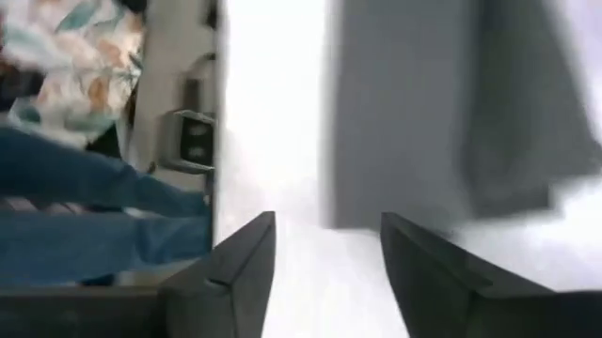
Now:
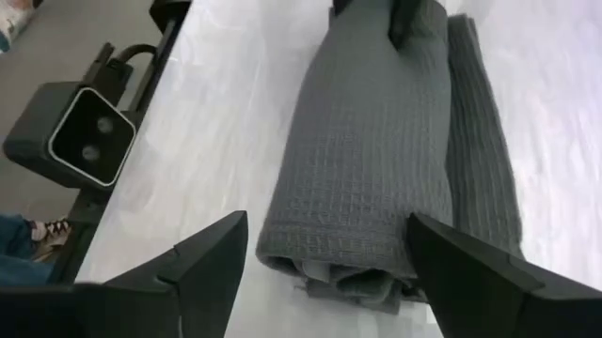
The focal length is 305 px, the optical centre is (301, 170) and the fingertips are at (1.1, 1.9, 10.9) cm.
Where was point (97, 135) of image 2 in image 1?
[197, 139]
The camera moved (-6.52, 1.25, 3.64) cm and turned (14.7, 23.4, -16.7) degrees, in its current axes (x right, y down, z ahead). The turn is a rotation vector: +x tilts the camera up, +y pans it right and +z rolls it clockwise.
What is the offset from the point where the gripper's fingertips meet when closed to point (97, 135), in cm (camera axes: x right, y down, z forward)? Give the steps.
Match in image 1: (197, 139)
Lens distortion: small
Without the rotation = (197, 139) rotated by (-14.7, -23.4, 16.7) degrees = (33, 162)
Shift in x = 33 - 97 = -64 px
Pixels from centre = 33 - 301 = -268 px
Depth = (focal length * move right - pixels from centre * move ahead) / shift = (305 * (-6.52) - (-268) * 3.64) / (-64) = (-1988.6 - (-975.52)) / (-64) = -1013.08 / (-64) = 15.8 cm
Right of the camera = (x - centre x) * depth / focal length = (97 - 301) * 15.8 / 305 = -10.6 cm
Down from the camera = (y - centre y) * depth / focal length = (135 - 170) * 15.8 / 305 = -1.8 cm
Offset = (right, down, depth) - fingertips = (-10.6, -1.8, 15.8) - (1.1, 1.9, 10.9) = (-11.7, -3.7, 4.9) cm
If I closed now, would that point be between the fingertips? no
